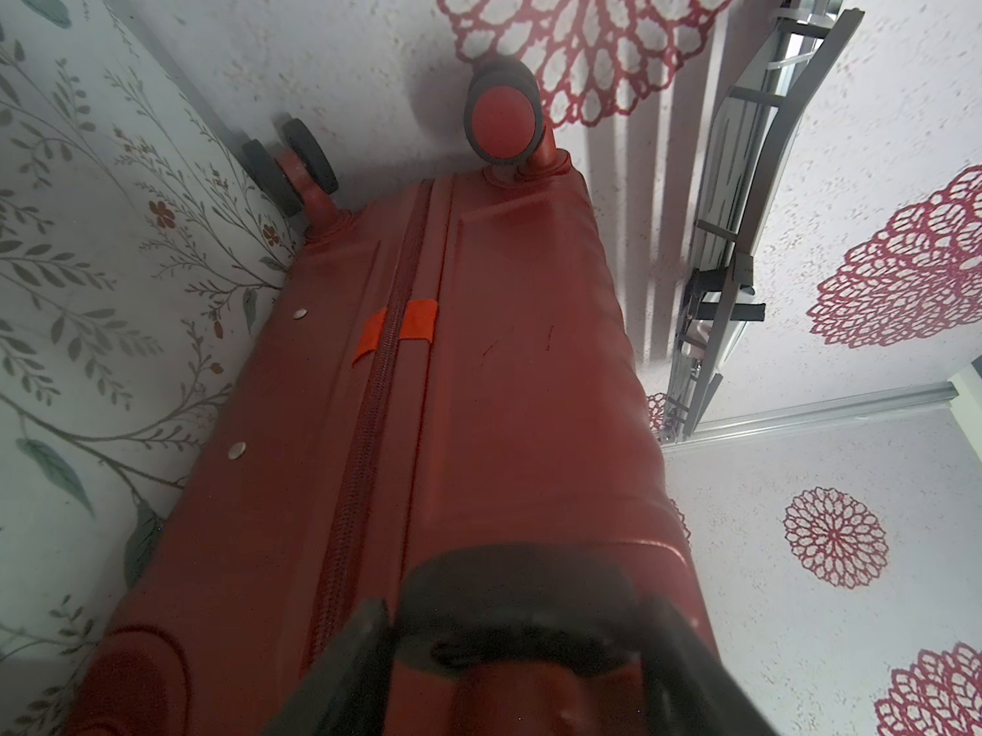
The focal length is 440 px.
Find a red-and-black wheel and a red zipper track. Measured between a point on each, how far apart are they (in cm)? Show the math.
Red-and-black wheel: pixel (505, 102), depth ≈ 29.9 cm
Red zipper track: pixel (340, 568), depth ≈ 16.8 cm
Offset in the image plane ≈ 24.8 cm
Depth offset = 29.9 − 16.8 = 13.1 cm
Straight-line distance = √(offset in the image plane² + depth offset²) = √(24.8² + 13.1²) = 28.0 cm
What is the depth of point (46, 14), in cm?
20.5
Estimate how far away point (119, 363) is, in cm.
20.5
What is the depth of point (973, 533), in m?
0.750
